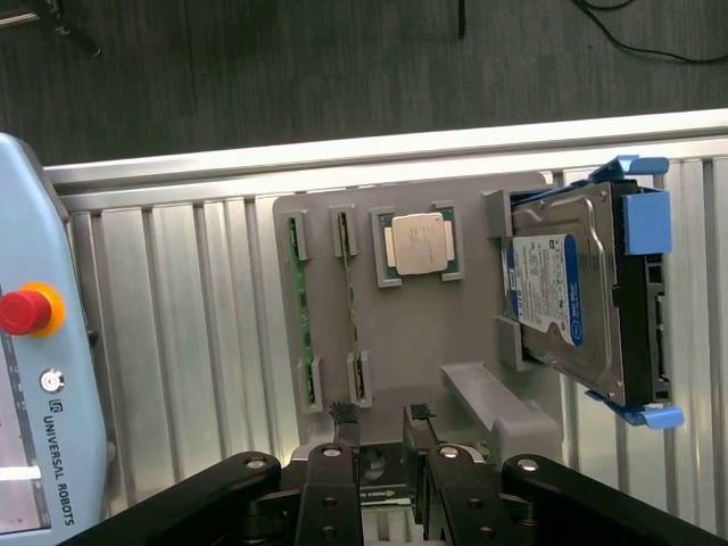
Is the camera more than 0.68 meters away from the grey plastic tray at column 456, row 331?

nope

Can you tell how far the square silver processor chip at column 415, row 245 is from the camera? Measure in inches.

approximately 12.8 inches

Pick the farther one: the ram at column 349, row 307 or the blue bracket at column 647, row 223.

the ram

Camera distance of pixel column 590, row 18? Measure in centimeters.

approximately 116.6 centimeters

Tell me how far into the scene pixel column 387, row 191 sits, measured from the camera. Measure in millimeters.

approximately 338 millimeters

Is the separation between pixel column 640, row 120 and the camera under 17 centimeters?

nope

